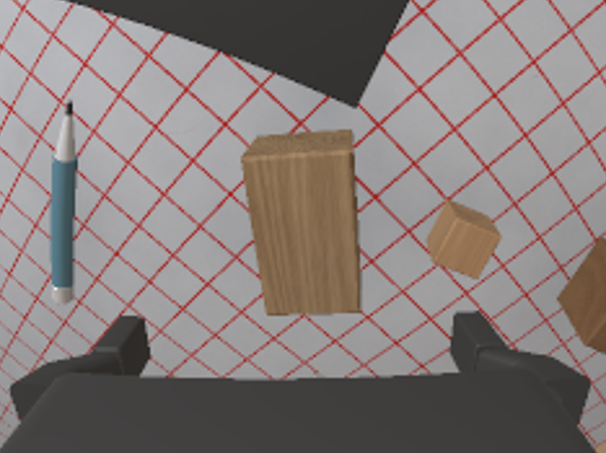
How far does the camera sit from the marker near column 63, row 210? 21.9 cm.
Judging from the image, how far is the marker near column 63, row 210 from the block near column 304, row 221? 12.8 cm.
How far into the scene is the block near column 304, row 221, counting from the camera? 18.3 cm.
